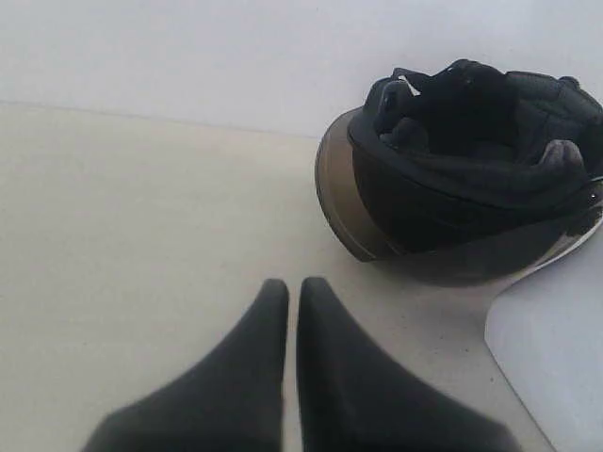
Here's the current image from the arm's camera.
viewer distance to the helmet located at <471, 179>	32.7 cm
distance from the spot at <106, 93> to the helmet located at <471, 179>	50.8 cm
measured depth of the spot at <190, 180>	53.5 cm
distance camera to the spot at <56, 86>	62.5 cm
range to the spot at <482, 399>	33.3 cm
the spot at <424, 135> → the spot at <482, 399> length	25.6 cm
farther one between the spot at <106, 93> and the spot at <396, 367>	the spot at <106, 93>
